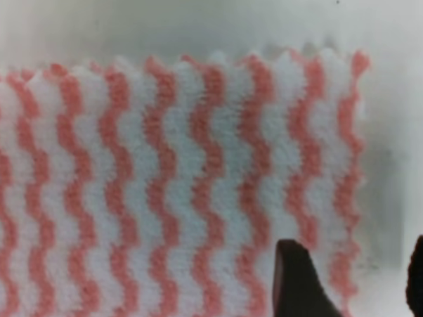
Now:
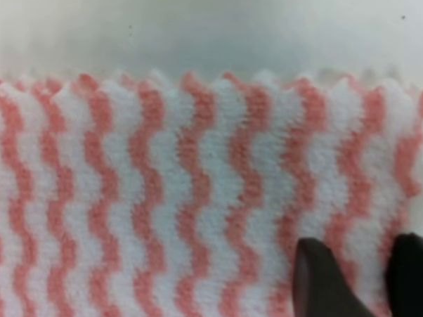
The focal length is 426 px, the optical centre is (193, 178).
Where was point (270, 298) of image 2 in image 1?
[236, 260]
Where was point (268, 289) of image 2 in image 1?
[234, 252]
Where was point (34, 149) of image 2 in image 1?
[11, 136]
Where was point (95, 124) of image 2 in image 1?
[67, 107]
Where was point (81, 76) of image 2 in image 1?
[53, 65]
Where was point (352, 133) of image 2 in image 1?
[298, 100]
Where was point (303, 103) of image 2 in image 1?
[253, 77]
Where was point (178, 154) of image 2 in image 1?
[144, 132]
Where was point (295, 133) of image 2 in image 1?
[248, 105]
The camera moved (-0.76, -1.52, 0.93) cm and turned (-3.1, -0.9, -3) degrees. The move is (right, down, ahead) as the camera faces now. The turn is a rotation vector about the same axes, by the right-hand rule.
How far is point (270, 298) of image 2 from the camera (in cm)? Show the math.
Match in image 1: (236, 260)
Lens distortion: small
Without the rotation = (236, 260) rotated by (3.1, 0.9, 3) degrees = (239, 239)
Parallax in y = 239 - 298 = -59 px
Pixels from centre = 239 - 178 = 61 px
Depth = (focal length * move down - pixels from centre * move ahead) / parallax = (426 * (-1.52) - 61 * 0.93) / (-59) = (-647.52 - 56.73) / (-59) = -704.25 / (-59) = 11.9 cm
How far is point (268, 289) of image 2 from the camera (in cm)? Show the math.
Match in image 1: (234, 252)
Lens distortion: small
Without the rotation = (234, 252) rotated by (3.1, 0.9, 3) degrees = (237, 231)
Parallax in y = 231 - 289 = -58 px
Pixels from centre = 231 - 178 = 53 px
Depth = (focal length * move down - pixels from centre * move ahead) / parallax = (426 * (-1.52) - 53 * 0.93) / (-58) = (-647.52 - 49.29) / (-58) = -696.81 / (-58) = 12.0 cm
